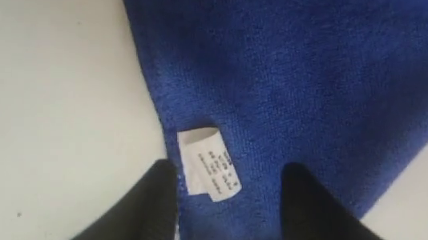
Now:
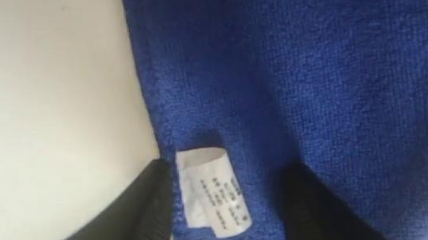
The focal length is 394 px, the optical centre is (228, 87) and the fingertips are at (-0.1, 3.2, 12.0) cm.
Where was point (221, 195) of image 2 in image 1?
[216, 166]
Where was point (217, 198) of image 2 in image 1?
[213, 168]
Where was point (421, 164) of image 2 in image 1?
[371, 134]
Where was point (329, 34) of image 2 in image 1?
[293, 35]
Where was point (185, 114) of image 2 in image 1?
[183, 102]
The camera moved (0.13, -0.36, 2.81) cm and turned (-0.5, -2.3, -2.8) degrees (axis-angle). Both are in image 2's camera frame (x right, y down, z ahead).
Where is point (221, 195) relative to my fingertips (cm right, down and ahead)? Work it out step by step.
In image 1: (216, 166)
Lens distortion: small
With the camera's turn undone = (216, 166) rotated by (0.5, 2.3, 2.8) degrees = (228, 162)
Parallax in y = 162 - 195 = -33 px
Pixels from centre = 162 - 87 = 75 px
Depth = (focal length * move down - pixels from centre * move ahead) / parallax = (394 * (-0.36) - 75 * 2.81) / (-33) = (-141.84 - 210.75) / (-33) = -352.59 / (-33) = 10.7 cm
Right of the camera = (x - centre x) * depth / focal length = (221 - 228) * 10.7 / 394 = -0.2 cm
Down from the camera = (y - centre y) * depth / focal length = (195 - 87) * 10.7 / 394 = 2.9 cm
Offset = (right, down, depth) - fingertips = (-0.2, 2.9, 10.7) - (-0.1, 3.2, 12.0) = (-0.1, -0.3, -1.3) cm
Between the fingers? yes
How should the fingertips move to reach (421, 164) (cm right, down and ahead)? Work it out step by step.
In image 1: (371, 134)
Lens distortion: small
With the camera's turn undone = (371, 134) rotated by (0.5, 2.3, 2.8) degrees = (387, 139)
Parallax in x = 387 - 421 = -34 px
Pixels from centre = 387 - 228 = 159 px
Depth = (focal length * move right - pixels from centre * move ahead) / parallax = (394 * 0.13 - 159 * 2.81) / (-34) = (51.22 - 446.79) / (-34) = -395.57 / (-34) = 11.6 cm
Right of the camera = (x - centre x) * depth / focal length = (421 - 228) * 11.6 / 394 = 5.7 cm
Down from the camera = (y - centre y) * depth / focal length = (164 - 87) * 11.6 / 394 = 2.3 cm
Offset = (right, down, depth) - fingertips = (5.7, 2.3, 11.6) - (-0.1, 3.2, 12.0) = (5.8, -0.9, -0.4) cm
Between the fingers? no
